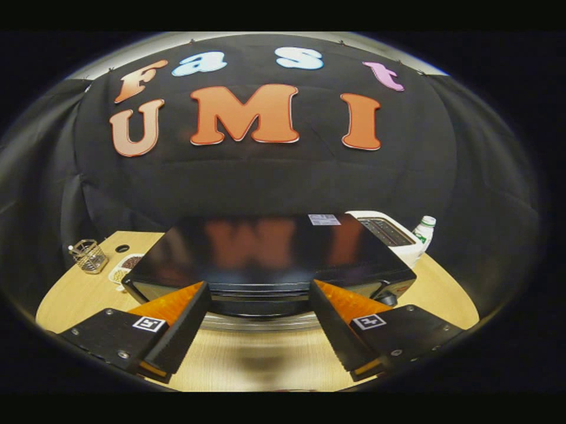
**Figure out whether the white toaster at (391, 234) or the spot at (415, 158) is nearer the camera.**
The white toaster at (391, 234) is closer to the camera.

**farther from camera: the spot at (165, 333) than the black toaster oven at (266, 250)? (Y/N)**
N

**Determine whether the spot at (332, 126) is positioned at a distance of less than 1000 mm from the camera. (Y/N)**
Y

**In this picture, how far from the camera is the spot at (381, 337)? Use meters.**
Its depth is about 0.056 m.

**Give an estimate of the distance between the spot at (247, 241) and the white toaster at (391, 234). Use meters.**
Somewhere around 0.344 m.

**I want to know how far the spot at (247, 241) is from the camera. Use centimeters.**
Depth: 26.3 cm.

